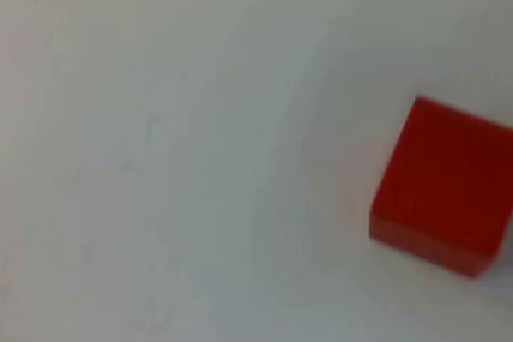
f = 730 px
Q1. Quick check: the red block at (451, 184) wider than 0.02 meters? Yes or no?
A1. yes

